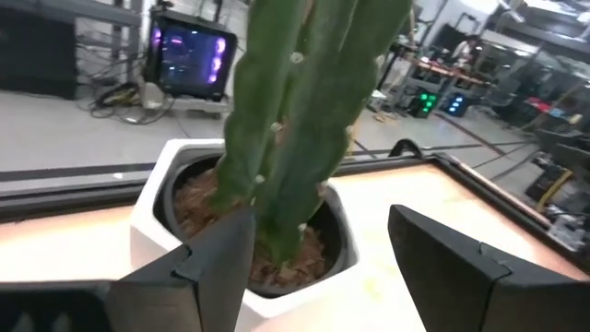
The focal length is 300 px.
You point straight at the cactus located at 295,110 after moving 0.011 metres left and 0.036 metres up.
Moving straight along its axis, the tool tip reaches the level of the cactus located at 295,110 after 0.025 metres.
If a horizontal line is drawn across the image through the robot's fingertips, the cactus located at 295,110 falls above it.
